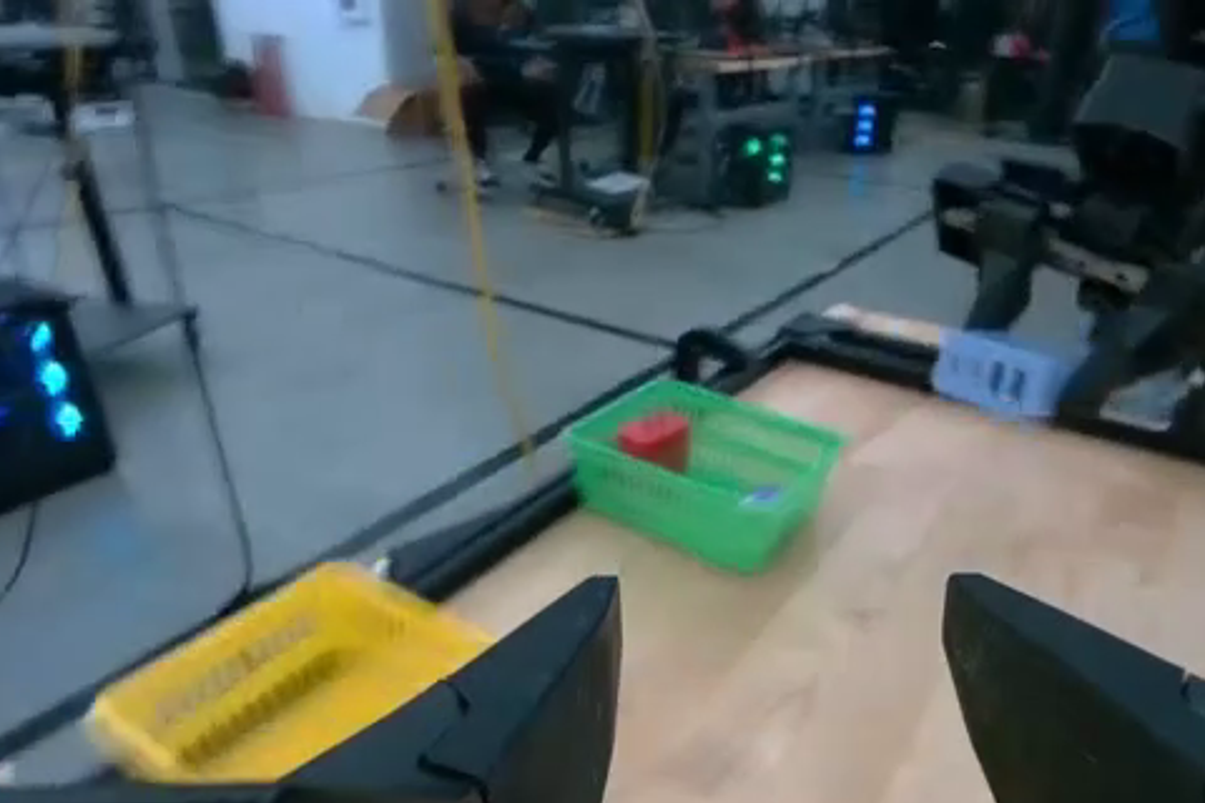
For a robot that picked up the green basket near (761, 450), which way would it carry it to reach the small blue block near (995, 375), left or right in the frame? Right
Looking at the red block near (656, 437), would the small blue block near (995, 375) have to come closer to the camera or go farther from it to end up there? Farther
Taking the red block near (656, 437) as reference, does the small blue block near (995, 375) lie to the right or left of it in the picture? Right
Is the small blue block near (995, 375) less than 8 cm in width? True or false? True
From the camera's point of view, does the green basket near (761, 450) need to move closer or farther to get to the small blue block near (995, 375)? Closer
